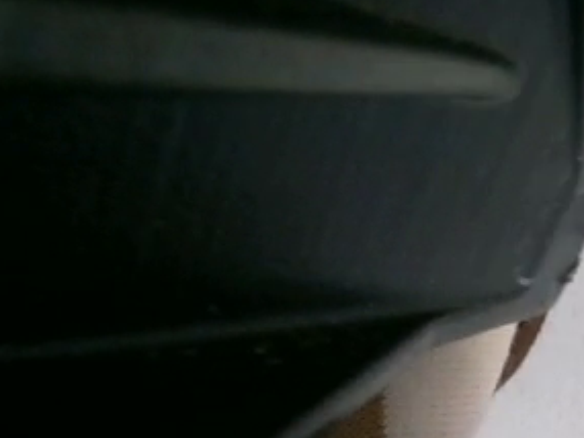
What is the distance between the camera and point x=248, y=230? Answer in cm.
It's roughly 5.1 centimetres from the lens.

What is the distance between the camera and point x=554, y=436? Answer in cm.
It's roughly 15.3 centimetres from the lens.

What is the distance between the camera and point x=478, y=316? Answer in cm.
It's roughly 7.4 centimetres from the lens.

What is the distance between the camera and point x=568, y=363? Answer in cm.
It's roughly 14.7 centimetres from the lens.

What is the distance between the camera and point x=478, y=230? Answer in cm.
It's roughly 6.9 centimetres from the lens.

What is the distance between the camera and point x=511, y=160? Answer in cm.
It's roughly 6.8 centimetres from the lens.

